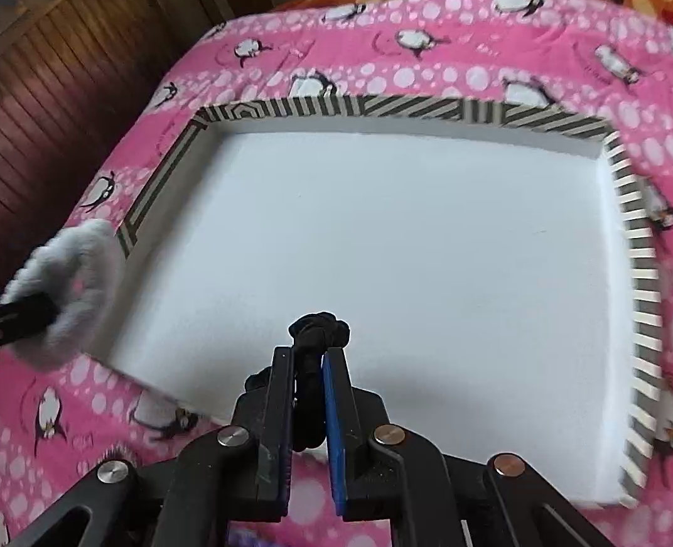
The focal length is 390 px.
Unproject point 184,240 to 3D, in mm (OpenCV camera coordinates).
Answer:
(-113, -24, 272)

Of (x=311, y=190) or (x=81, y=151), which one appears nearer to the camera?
(x=311, y=190)

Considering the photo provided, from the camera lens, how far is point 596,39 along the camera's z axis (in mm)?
246

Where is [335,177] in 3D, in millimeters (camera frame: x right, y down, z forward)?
(0, -67, 267)

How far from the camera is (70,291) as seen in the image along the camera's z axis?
0.484ft

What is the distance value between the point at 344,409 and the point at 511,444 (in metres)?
0.123

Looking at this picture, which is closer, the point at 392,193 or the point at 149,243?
the point at 392,193

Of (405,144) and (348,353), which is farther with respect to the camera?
(405,144)

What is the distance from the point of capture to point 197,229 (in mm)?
274

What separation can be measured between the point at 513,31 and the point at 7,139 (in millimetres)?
575

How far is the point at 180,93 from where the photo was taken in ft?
1.197

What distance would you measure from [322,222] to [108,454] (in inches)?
8.25

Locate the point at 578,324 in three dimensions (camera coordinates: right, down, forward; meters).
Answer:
(0.132, 0.028, 0.180)

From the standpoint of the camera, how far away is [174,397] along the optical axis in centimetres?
21.0

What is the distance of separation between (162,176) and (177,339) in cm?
13.2

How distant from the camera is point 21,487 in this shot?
19.0cm

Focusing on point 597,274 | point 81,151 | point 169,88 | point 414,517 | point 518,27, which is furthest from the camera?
point 81,151

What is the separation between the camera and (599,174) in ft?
0.711

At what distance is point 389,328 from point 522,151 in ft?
0.516

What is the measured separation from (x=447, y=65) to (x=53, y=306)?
12.90 inches

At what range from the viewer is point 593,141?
21.4 centimetres

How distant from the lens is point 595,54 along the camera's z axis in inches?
9.62

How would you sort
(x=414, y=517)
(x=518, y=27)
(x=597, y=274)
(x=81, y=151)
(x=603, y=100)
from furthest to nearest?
(x=81, y=151) → (x=518, y=27) → (x=603, y=100) → (x=597, y=274) → (x=414, y=517)
